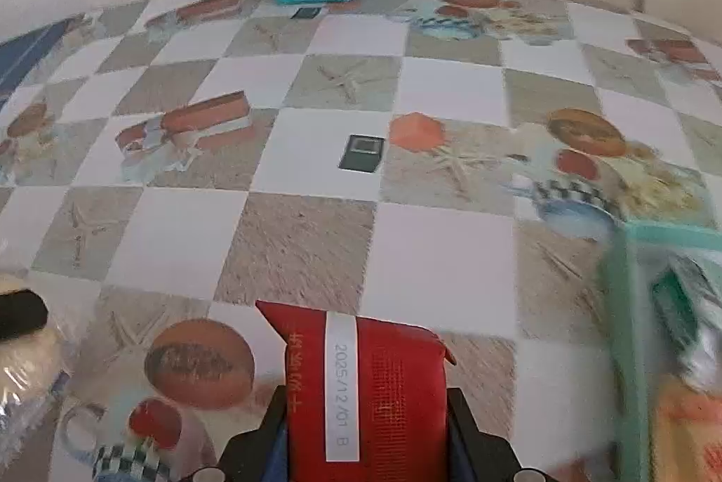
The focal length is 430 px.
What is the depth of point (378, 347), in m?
0.106
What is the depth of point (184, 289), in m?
0.190
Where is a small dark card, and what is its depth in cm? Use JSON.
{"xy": [365, 151], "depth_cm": 22.0}
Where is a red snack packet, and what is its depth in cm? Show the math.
Position in the image: (365, 383)
Edges: (289, 436), (447, 436)
Size in pixels = 447 - 289 = 158 px
True size ≈ 3.9 cm
Depth = focal length * true size / size in pixels = 430 * 3.9 / 158 = 10.6 cm
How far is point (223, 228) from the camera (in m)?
0.204
